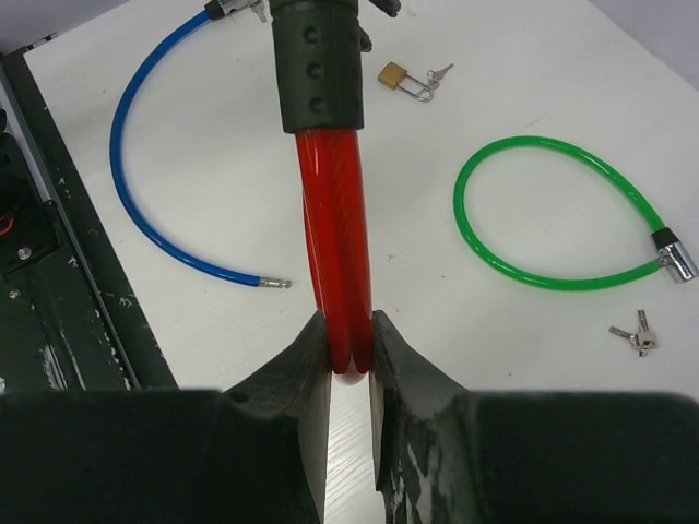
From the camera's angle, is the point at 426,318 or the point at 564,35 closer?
the point at 426,318

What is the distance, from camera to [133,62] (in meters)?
0.60

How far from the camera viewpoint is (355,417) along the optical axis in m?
0.42

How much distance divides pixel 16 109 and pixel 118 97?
14.8 centimetres

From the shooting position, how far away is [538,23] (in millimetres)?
568

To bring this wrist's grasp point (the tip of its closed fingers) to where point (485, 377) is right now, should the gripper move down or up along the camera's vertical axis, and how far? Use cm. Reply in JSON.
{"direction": "down", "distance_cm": 9.2}

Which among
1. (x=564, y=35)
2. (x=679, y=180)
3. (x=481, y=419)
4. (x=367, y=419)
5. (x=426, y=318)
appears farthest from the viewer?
(x=564, y=35)

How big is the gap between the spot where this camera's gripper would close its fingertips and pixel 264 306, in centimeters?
33.4

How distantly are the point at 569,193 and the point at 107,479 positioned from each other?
1.752ft

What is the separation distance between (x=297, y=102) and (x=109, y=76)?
63.8 cm

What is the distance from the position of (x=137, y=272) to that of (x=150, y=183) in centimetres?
11.6

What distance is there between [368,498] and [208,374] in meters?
0.20

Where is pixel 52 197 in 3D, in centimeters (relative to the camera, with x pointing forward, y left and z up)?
(53.8, 38.3, 8.9)

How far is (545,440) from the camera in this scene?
3.2 centimetres

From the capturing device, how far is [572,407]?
0.111 feet

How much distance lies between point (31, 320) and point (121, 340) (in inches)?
4.32

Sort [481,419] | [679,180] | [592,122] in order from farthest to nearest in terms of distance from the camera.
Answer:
[592,122], [679,180], [481,419]

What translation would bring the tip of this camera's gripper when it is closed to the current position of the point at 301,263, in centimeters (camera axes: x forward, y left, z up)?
(33.1, 5.7, 2.2)

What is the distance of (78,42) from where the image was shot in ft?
2.04

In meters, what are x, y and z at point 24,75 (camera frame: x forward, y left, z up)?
(0.613, 0.476, 0.277)

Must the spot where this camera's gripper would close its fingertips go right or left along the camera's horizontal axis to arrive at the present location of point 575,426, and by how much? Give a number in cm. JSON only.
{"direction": "right", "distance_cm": 1.8}

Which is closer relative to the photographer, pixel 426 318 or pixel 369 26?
pixel 426 318

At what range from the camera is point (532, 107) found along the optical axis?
0.53m

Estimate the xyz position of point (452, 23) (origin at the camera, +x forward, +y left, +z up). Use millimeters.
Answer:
(579, -136, 333)

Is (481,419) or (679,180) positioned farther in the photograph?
(679,180)

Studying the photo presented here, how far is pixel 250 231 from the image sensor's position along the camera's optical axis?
1.635 ft

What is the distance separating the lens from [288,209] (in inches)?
19.86
